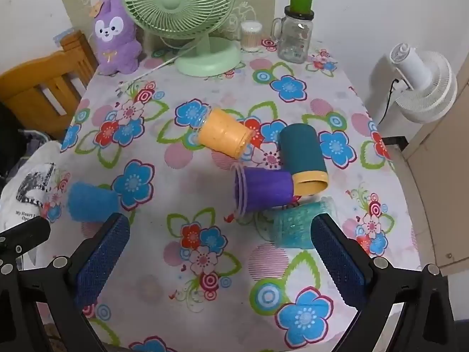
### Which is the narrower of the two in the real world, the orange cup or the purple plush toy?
orange cup

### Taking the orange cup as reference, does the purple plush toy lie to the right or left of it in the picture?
left

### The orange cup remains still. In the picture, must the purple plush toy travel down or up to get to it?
down

